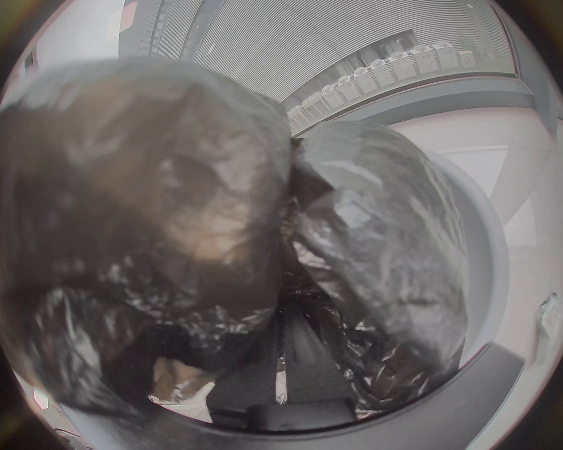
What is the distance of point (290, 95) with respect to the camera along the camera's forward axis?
437 mm

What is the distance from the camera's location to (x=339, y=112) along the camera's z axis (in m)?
0.444

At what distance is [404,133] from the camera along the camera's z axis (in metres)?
0.298

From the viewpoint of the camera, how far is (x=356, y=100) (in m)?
0.383

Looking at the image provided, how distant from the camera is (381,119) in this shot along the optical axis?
33.3 centimetres

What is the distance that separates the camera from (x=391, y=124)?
1.086 ft

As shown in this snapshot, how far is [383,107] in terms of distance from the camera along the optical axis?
1.020 ft

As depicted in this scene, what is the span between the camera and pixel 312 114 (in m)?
0.501
